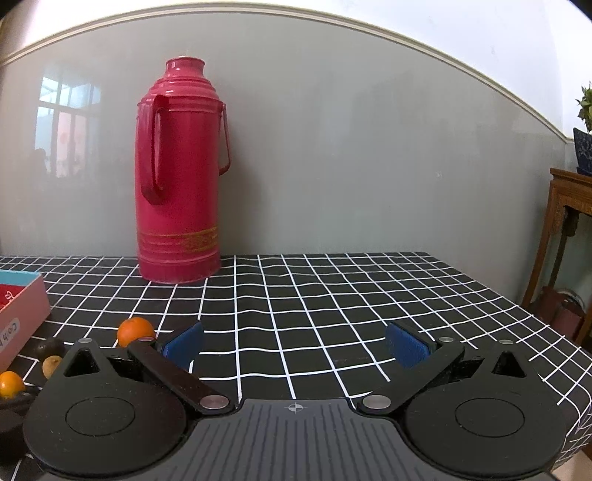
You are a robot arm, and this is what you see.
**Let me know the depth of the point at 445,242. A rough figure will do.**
I'd say 68 cm.

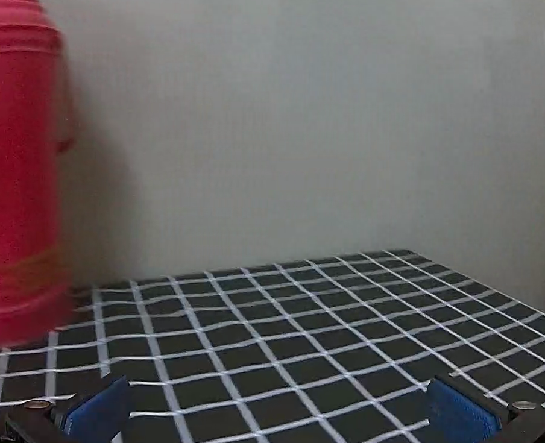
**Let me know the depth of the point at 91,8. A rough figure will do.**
I'd say 46 cm.

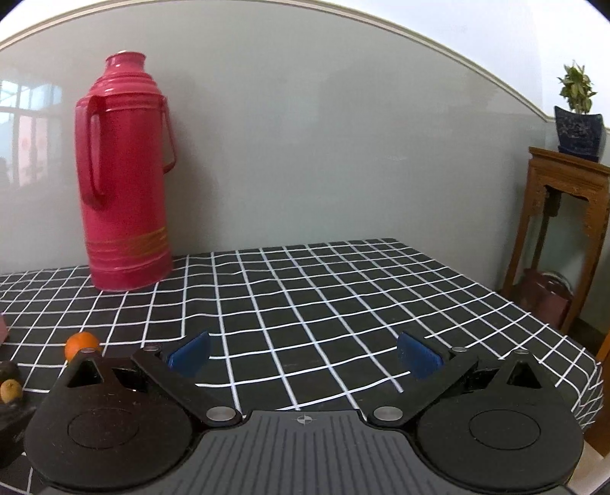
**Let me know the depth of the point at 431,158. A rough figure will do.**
I'd say 66 cm.

